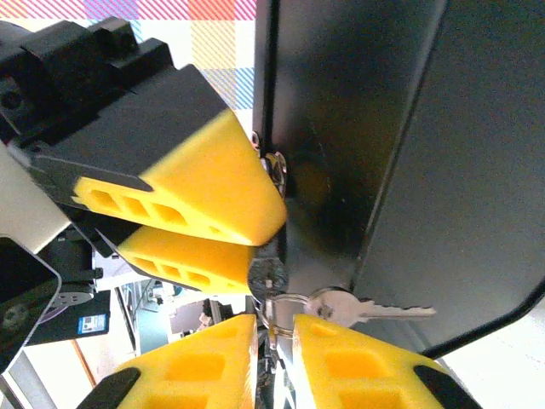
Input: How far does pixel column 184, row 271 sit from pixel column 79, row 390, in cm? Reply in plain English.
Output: The distance is about 542.3 cm.
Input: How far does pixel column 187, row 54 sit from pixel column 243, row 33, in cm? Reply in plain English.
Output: The distance is about 11.7 cm.
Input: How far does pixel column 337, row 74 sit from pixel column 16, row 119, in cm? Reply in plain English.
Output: The distance is about 10.2 cm.
